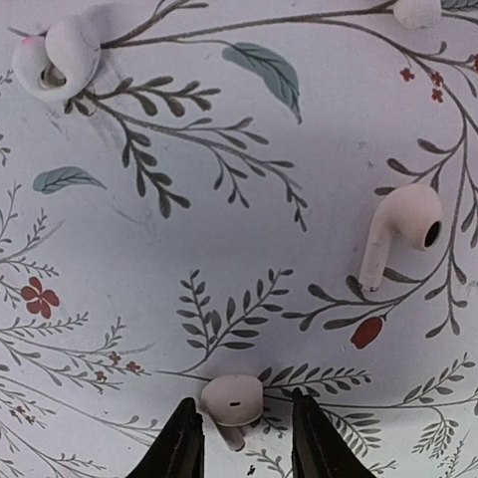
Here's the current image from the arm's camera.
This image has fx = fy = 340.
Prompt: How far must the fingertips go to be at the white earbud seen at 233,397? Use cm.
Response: 0.6 centimetres

